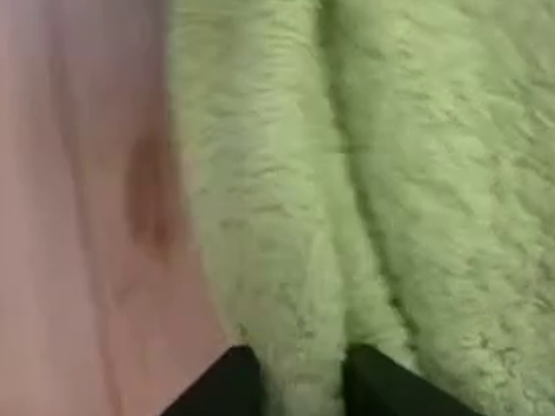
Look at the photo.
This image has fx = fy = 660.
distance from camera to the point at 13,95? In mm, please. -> Approximately 224 mm
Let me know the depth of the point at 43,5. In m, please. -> Approximately 0.217 m
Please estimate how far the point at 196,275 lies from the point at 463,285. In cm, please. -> Approximately 7.0 cm
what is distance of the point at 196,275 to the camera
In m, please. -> Approximately 0.153 m
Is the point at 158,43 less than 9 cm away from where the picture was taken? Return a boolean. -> False
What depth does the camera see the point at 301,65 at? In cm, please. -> Approximately 11.7 cm
